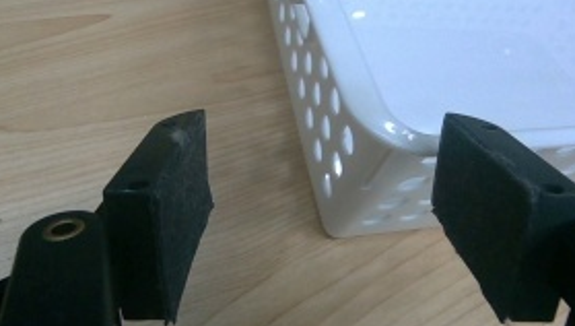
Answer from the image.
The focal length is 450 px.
The surface at x=233, y=116 and the surface at x=293, y=281: which one is nearer to the camera?
The surface at x=293, y=281
How much more distant from the viewpoint is the surface at x=540, y=98 than the surface at x=114, y=83?
Approx. 43 millimetres
Find the distance between the surface at x=320, y=153 and the camera.
Approx. 170 millimetres
Which is nearer in depth, the surface at x=431, y=89 or the surface at x=297, y=159?
The surface at x=297, y=159
distance the surface at x=233, y=116 and the surface at x=293, y=281
Approx. 76 millimetres
How far do you reckon the surface at x=431, y=89 is from the surface at x=540, y=98?
Approx. 63 millimetres
